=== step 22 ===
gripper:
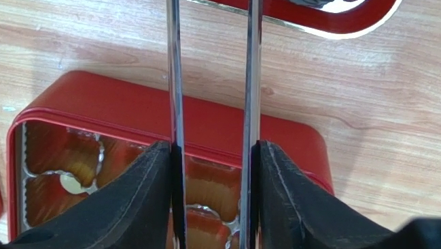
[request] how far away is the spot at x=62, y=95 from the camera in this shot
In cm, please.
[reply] 24.7
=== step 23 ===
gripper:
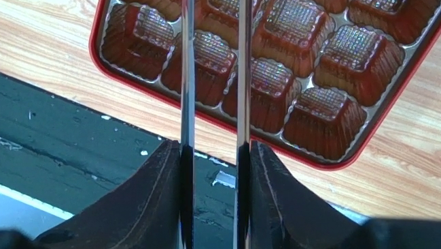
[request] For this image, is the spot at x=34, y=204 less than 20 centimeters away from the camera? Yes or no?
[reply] no
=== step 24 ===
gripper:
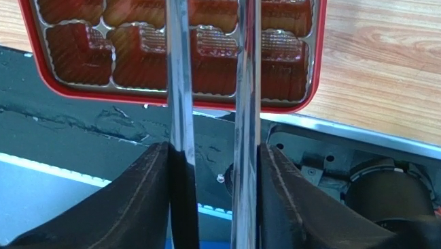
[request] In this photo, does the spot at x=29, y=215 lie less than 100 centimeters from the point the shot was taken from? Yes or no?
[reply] yes
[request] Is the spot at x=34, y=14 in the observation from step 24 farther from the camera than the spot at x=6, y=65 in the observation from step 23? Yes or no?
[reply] no
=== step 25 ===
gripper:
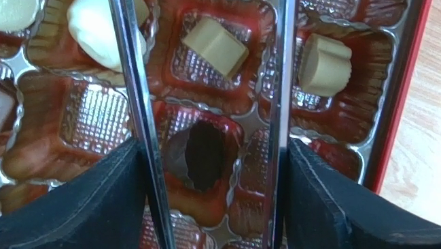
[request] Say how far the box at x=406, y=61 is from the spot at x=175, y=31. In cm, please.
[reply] 8.7
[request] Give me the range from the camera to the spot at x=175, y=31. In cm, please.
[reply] 17.7
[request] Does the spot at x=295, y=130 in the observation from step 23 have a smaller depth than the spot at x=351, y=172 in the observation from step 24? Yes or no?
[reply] yes
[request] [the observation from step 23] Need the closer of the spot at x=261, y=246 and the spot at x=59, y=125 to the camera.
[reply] spot at x=261, y=246
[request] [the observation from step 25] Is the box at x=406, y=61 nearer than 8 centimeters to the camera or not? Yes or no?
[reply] no
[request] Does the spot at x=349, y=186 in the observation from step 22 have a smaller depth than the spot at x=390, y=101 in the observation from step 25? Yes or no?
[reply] no
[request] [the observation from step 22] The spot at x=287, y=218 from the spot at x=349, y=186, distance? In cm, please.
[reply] 22.7
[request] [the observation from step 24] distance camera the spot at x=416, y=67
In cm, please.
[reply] 30.2
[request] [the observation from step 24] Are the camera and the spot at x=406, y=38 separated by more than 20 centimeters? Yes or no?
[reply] yes
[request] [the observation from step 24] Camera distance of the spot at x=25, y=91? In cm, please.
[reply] 37.8
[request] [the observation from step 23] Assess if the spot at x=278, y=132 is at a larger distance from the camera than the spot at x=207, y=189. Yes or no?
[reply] no
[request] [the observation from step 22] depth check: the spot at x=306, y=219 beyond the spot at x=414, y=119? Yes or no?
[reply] no
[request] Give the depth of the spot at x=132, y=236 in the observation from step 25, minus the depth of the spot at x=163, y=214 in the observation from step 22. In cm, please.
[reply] 2.1
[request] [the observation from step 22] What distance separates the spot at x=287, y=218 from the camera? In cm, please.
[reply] 8.3
